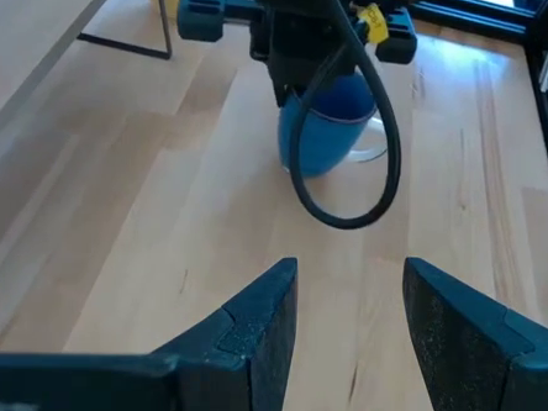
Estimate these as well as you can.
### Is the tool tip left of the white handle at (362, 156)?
Yes.

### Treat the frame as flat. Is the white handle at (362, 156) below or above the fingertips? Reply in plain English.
In the frame, the white handle at (362, 156) is above the fingertips.

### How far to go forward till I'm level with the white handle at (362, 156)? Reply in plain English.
It's 36.5 centimeters.

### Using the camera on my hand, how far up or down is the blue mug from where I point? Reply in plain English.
Moving 1.0 centimeters up aligns it.

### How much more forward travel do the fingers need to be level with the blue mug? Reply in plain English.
29.7 centimeters or so.

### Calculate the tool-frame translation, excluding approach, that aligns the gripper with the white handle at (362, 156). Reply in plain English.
It's 4.7 centimeters right and 5.4 centimeters down.

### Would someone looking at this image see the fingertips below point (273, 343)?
No.

